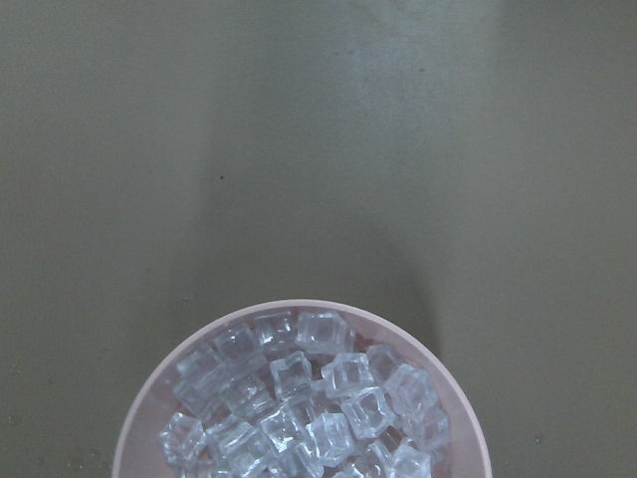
Operator: Of the spot at 453,400 and the spot at 102,206, which has the smaller depth?
Robot: The spot at 453,400 is in front.
Operator: Estimate depth: the spot at 275,212.
Robot: The spot at 275,212 sits about 34.7 centimetres away.
Operator: Ranking the spot at 52,197 and the spot at 165,361 by distance from the camera, which comes out farther?
Robot: It would be the spot at 52,197.
Operator: Estimate how far from the lens the spot at 525,219 is.
Robot: Close to 34.4 centimetres.
Operator: I'd like the distance from the camera to the spot at 425,55.
Robot: I'd say 35.2 centimetres.
Operator: Using depth, how far is the spot at 453,400 from the spot at 275,212?
Robot: ~17.9 centimetres
Operator: Give an estimate of the distance between the spot at 165,361 and the spot at 525,219.
Robot: Somewhere around 26.7 centimetres.
Operator: Can you measure the spot at 52,197 to the spot at 425,55?
Robot: approx 30.5 centimetres
